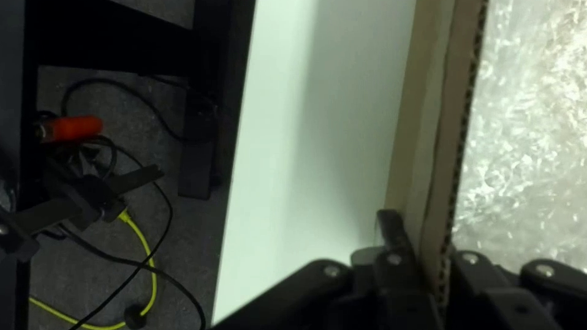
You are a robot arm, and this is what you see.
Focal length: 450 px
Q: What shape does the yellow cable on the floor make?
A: A curved line
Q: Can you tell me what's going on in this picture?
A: A dark gripper is at the edge of a piece of cardboard, with clear crinkly plastic on one side, a pale flat surface on the other, and loose cables on a grey floor.
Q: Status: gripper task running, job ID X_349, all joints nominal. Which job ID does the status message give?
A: X_349
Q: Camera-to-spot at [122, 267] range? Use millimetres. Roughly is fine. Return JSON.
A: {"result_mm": 1138}
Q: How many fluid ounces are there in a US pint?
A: There are 16 US fluid ounces in a US pint.
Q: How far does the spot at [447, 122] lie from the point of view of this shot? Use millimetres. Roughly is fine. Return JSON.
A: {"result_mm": 112}
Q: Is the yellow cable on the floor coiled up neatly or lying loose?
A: It is lying loose on the floor.
